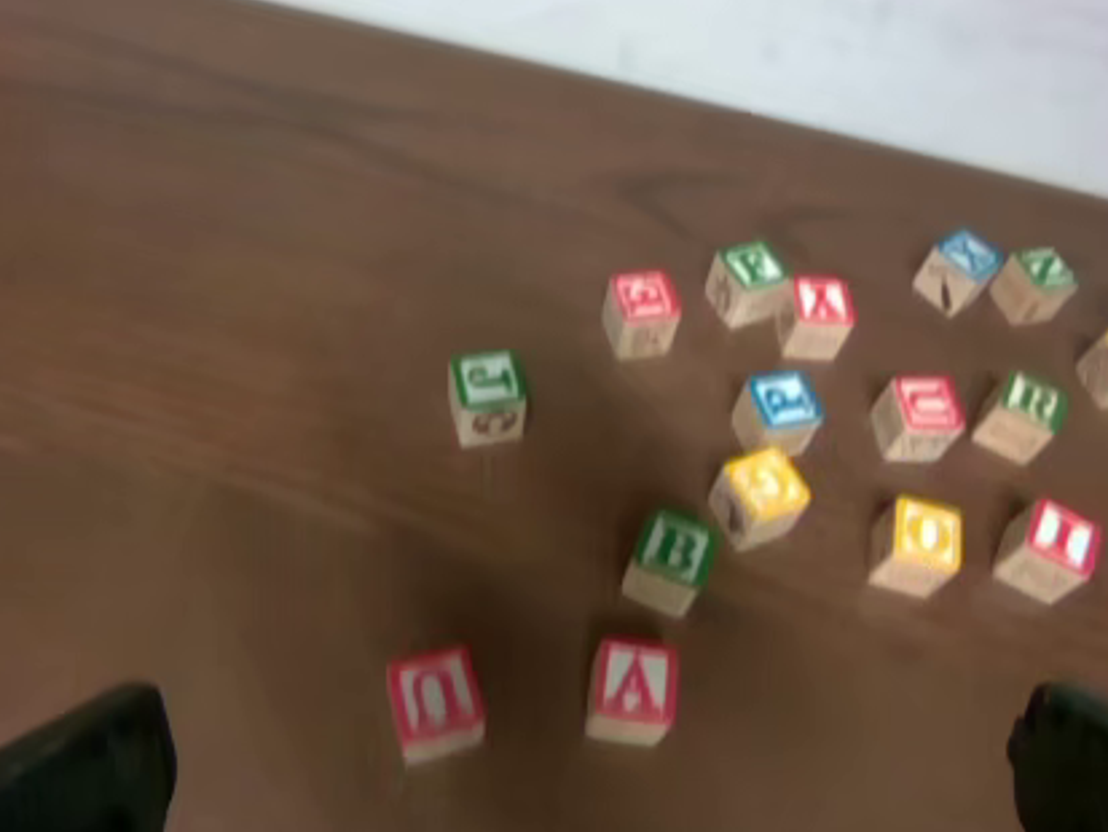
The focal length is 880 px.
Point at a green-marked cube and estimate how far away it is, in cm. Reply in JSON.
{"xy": [677, 540], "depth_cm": 36.2}
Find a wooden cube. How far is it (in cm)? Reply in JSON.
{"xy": [433, 688], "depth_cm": 31.8}
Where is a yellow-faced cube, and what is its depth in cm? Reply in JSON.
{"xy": [916, 535], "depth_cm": 37.8}
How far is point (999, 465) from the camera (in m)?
0.44
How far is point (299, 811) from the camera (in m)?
0.32
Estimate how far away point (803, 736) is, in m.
0.35
